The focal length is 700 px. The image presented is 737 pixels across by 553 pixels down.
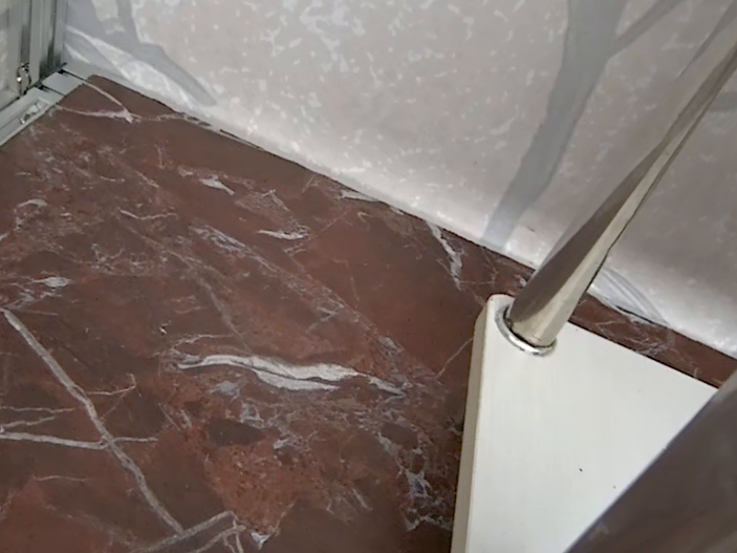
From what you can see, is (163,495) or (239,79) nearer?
(163,495)

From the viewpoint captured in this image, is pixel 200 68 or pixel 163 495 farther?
pixel 200 68

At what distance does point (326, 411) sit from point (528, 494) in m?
0.117

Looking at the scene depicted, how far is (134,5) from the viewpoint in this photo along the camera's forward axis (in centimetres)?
51.9

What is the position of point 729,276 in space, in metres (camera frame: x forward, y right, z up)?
(0.556, 0.256, 0.001)

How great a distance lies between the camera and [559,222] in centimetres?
56.0

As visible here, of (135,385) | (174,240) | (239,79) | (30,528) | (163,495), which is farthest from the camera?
(239,79)

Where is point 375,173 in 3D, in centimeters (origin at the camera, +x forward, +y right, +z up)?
(56.2, 0.1, 7.6)

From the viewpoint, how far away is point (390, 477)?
0.356 meters

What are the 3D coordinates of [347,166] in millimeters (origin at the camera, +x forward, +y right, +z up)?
(561, -21, 82)

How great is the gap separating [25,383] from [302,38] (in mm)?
311

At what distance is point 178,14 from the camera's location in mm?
518

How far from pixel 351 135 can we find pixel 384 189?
4.7cm

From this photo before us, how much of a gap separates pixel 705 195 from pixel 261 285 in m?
0.319

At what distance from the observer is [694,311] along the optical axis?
574 millimetres

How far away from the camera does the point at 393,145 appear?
1.795ft

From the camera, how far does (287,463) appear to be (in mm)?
339

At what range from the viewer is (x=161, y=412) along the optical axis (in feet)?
1.084

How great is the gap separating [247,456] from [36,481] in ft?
0.314

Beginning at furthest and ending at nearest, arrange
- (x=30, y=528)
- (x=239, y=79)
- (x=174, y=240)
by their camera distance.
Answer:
(x=239, y=79), (x=174, y=240), (x=30, y=528)

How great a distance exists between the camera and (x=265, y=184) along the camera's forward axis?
492 millimetres

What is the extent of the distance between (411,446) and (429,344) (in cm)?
7.6

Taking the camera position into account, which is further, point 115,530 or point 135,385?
point 135,385
